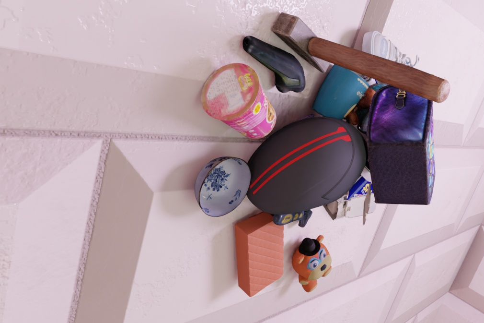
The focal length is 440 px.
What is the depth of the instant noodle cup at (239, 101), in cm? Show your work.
Opposite edges: (205, 81), (275, 122)
Actual size parallel to the image plane ≈ 13.2 cm
Apparent size = √((275 - 205)² + (122 - 81)²) = 81 px
Depth = focal length · actual size / apparent size = 440 · 13.2 / 81 = 71.7 cm
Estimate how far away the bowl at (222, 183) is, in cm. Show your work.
Opposite edges: (222, 156), (222, 216)
Actual size parallel to the image plane ≈ 10.4 cm
Apparent size = 216 - 156 = 60 px
Depth = focal length · actual size / apparent size = 440 · 10.4 / 60 = 76.3 cm
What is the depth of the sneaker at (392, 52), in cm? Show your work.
Opposite edges: (362, 40), (419, 59)
Actual size parallel to the image plane ≈ 13.4 cm
Apparent size = √((419 - 362)² + (59 - 40)²) = 60 px
Depth = focal length · actual size / apparent size = 440 · 13.4 / 60 = 98.3 cm
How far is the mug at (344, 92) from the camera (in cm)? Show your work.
Opposite edges: (352, 70), (324, 116)
Actual size parallel to the image plane ≈ 11.1 cm
Apparent size = √((352 - 324)² + (116 - 70)²) = 54 px
Depth = focal length · actual size / apparent size = 440 · 11.1 / 54 = 90.4 cm
